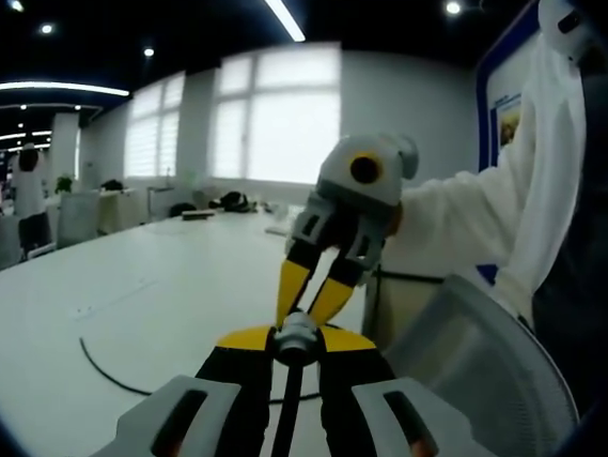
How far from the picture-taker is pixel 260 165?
2.53 m

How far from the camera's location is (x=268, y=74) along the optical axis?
2.25m

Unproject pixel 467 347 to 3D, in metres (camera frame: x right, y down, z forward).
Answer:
(0.183, 0.131, 0.176)

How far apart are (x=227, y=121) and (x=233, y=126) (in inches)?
5.12

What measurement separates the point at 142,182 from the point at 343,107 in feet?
10.67

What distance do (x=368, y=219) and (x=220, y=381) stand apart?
177 millimetres

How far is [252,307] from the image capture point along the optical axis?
0.51 metres

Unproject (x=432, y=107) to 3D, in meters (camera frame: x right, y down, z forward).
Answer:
(1.388, -1.279, 1.889)

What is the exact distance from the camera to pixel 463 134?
6.073ft

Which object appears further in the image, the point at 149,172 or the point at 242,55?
the point at 149,172

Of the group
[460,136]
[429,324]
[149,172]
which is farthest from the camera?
[149,172]

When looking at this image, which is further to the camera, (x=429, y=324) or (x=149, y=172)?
(x=149, y=172)

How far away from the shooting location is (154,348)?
0.32 m

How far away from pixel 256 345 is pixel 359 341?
4.4cm

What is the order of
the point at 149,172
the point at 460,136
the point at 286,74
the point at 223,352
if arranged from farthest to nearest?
the point at 149,172
the point at 286,74
the point at 460,136
the point at 223,352

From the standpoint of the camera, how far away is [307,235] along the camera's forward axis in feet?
0.61

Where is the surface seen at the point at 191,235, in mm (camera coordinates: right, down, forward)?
(-540, 37, 998)

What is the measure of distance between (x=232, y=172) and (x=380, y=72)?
6.960ft

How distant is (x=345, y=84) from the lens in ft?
6.81

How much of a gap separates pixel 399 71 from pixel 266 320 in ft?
8.66

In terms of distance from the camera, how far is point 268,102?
233.2cm

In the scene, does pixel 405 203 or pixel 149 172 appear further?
pixel 149 172

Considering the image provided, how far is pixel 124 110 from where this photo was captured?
2834 mm
